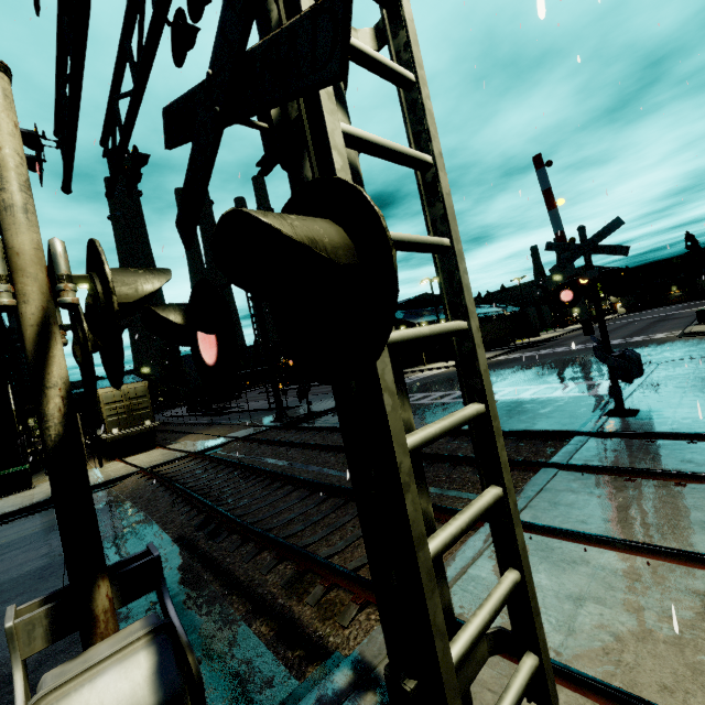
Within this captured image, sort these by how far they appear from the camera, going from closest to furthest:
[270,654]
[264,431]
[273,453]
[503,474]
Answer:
[503,474], [270,654], [273,453], [264,431]

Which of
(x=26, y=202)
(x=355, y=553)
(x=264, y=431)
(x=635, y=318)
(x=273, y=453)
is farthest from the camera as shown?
(x=635, y=318)

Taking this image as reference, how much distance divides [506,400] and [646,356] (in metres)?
10.2

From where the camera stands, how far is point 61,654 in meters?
4.93

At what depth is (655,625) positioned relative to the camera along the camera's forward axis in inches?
127

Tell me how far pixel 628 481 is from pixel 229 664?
6.47 metres

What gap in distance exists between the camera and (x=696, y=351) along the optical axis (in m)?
17.4

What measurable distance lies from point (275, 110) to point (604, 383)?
670 inches

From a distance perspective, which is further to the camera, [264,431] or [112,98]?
[264,431]

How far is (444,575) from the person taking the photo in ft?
6.55

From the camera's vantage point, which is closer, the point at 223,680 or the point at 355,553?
the point at 223,680

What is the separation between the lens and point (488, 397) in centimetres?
194

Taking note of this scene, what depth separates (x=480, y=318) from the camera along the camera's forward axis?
77000 millimetres

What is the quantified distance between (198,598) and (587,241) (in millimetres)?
11604

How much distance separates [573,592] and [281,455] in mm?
11276

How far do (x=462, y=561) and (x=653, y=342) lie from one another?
27.7 m

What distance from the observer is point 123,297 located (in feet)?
5.51

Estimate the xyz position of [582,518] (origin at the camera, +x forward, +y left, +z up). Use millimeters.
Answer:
(5129, -3342, -2412)

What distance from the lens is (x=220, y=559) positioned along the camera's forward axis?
6.58 meters

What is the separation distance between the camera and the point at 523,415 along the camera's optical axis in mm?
12328

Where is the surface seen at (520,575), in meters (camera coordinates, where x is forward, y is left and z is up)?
(1.96, -0.93, -1.24)

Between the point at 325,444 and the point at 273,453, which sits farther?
the point at 273,453

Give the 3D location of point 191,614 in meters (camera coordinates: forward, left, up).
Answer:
(5.23, 2.40, -3.88)
